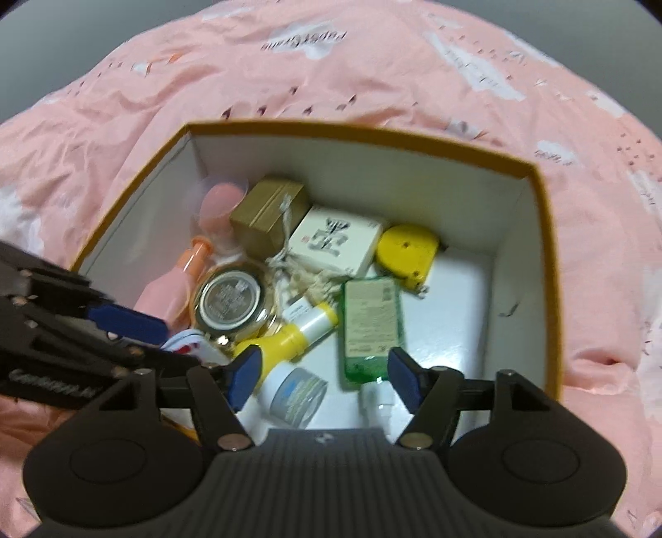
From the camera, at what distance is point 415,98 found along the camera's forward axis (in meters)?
0.383

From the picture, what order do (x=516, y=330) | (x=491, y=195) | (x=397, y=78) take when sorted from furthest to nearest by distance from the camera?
(x=397, y=78) → (x=491, y=195) → (x=516, y=330)

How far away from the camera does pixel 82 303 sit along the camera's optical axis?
14.0 centimetres

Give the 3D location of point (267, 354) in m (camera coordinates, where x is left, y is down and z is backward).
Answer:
(0.041, 0.053, -0.213)

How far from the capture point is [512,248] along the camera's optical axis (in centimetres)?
20.9

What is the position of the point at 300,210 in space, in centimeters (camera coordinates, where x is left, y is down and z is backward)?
(2.3, -6.0, -27.0)

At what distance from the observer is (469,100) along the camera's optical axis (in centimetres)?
41.1

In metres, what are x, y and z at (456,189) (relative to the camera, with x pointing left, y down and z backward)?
(-0.102, -0.069, -0.221)

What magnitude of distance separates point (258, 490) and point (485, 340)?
237 mm

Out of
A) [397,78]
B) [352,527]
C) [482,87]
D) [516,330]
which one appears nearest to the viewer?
[352,527]

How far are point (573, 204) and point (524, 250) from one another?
10.9cm

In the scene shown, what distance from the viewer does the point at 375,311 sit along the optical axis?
0.735 ft

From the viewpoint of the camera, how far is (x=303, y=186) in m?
0.259

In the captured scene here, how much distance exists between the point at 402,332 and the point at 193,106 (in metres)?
0.361

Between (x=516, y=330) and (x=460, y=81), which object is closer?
(x=516, y=330)

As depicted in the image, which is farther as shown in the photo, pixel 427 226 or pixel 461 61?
pixel 461 61

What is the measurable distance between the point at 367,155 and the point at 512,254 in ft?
0.443

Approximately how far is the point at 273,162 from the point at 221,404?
230 millimetres

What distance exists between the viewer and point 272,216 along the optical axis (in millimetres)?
243

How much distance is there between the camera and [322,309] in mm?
238

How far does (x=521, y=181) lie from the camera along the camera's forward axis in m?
0.189

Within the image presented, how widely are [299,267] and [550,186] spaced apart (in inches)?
9.96

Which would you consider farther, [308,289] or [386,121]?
[386,121]
